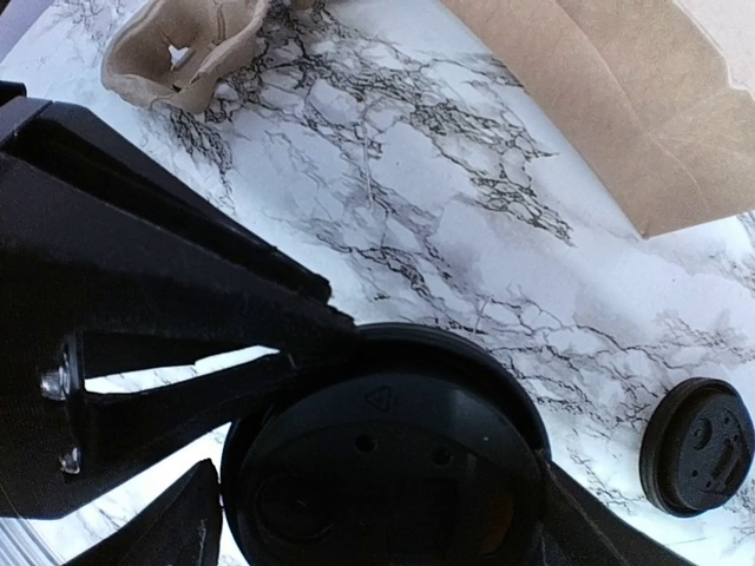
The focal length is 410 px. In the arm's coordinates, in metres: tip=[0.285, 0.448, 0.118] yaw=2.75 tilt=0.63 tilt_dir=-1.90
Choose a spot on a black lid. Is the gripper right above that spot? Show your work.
Black lid: pixel (696, 456)
Going straight down, the gripper lands at: (372, 485)
Gap right in the image ~ 0.181 m
Gap up in the image ~ -0.039 m (as if seen from straight overhead; perspective puts the point's pixel above the landing spot)
Image right, in the arm's axes = (cos(yaw), sin(yaw)) = (cos(2.75), sin(2.75)) = (-0.924, 0.382)
Image up, in the arm's axes = (-sin(yaw), cos(yaw)) = (-0.382, -0.924)
Move = gap right * image right + gap up * image up = 0.181 * (-0.924, 0.382) + (-0.039) * (-0.382, -0.924) = (-0.152, 0.105) m
Goal = tip + move = (0.285, 0.448) + (-0.152, 0.105) = (0.133, 0.553) m
Length of the move = sqrt((-0.152)**2 + 0.105**2) = 0.185 m
Lined up (within 0.02 m)? 0.185 >= 0.02, so no
